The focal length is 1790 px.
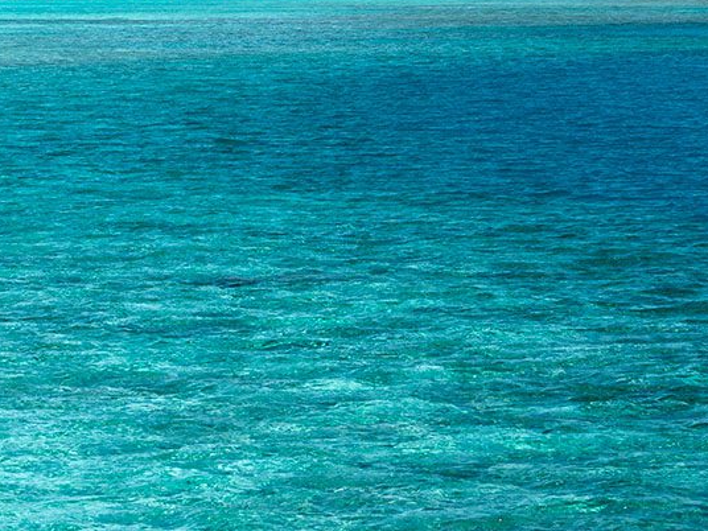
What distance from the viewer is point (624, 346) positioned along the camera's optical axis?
29603mm

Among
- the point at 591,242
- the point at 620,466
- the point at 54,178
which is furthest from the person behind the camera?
the point at 54,178

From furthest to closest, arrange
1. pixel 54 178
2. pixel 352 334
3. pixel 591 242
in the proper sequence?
1. pixel 54 178
2. pixel 591 242
3. pixel 352 334

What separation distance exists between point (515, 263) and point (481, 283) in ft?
8.55

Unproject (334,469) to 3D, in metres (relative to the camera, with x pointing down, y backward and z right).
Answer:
(2.57, -22.48, -0.24)

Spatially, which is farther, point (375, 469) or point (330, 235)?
point (330, 235)

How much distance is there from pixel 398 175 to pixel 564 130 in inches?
613

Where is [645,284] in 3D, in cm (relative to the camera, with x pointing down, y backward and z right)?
(37, -3553, 582)

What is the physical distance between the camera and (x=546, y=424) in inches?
965

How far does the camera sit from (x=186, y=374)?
91.7 feet

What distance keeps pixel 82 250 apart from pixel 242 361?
525 inches

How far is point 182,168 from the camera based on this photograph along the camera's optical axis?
57.4 metres

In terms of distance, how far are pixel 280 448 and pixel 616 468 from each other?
4427mm

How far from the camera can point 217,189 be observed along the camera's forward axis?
51.9m

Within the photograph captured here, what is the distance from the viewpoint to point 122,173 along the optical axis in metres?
56.2

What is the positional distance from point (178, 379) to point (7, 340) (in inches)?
175

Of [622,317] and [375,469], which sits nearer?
[375,469]

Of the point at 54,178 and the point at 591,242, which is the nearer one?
the point at 591,242

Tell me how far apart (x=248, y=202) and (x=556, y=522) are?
96.8 ft

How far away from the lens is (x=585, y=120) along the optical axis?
72476 millimetres

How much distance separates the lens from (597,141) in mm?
64716

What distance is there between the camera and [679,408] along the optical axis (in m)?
25.4

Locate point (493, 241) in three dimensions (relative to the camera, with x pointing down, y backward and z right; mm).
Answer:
(-577, -42008, 3274)
